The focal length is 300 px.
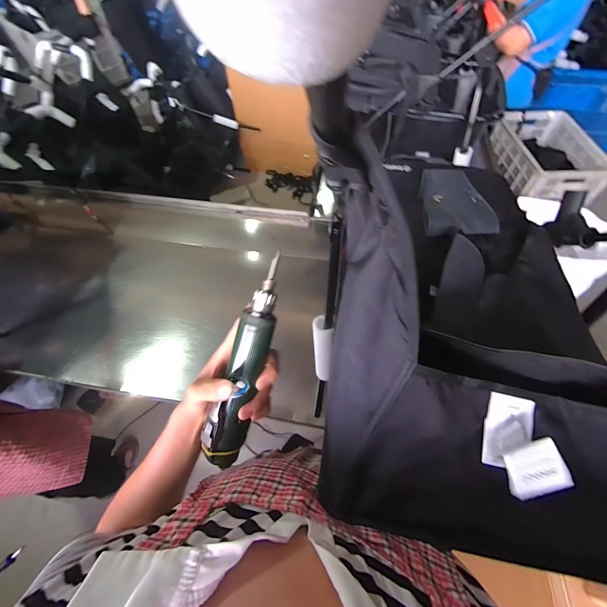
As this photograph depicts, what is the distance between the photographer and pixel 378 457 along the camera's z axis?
0.900 feet

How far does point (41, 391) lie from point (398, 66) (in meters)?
1.70

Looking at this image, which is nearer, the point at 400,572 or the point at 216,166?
the point at 400,572

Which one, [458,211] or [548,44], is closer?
[458,211]

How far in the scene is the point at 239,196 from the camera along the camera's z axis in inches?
85.47

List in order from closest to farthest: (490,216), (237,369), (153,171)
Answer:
(237,369) → (490,216) → (153,171)

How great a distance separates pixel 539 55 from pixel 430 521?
76.64 inches

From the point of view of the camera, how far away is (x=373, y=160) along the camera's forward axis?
16.6 cm

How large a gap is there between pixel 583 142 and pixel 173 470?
185.6 centimetres

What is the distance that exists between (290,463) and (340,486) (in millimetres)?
72

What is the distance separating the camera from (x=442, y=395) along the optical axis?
10.92 inches

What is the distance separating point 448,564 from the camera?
250 mm

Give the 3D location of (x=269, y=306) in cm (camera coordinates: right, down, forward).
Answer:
(-3.7, 0.4, 32.5)

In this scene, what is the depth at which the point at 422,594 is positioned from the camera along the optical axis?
212 mm

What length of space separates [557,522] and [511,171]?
1.42m

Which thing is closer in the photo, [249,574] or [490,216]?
[249,574]

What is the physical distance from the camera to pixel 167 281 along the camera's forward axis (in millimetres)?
1234

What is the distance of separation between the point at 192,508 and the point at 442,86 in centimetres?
148.5

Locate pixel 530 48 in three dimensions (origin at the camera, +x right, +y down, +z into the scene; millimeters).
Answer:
(1001, -1126, 1326)

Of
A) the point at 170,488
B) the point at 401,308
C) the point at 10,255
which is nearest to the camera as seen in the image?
the point at 401,308

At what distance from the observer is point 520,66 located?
1375mm

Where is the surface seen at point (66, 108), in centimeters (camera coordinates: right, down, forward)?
(-132.8, -109.6, 168.6)

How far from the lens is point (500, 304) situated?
1.532 feet
